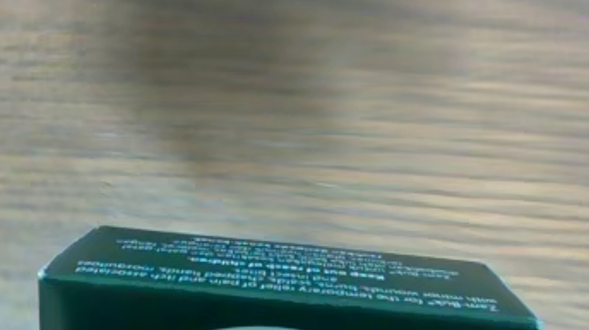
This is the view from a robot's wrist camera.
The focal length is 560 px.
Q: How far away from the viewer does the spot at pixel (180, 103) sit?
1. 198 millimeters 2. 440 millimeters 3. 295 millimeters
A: 1
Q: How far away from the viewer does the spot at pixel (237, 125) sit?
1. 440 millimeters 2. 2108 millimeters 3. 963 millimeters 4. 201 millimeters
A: 4
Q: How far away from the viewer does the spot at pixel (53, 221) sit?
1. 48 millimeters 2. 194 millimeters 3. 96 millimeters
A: 2
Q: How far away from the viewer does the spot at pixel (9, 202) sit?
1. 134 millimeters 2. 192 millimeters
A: 2
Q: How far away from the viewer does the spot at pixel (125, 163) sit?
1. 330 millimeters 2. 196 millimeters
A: 2
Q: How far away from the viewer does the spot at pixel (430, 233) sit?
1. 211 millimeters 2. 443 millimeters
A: 1
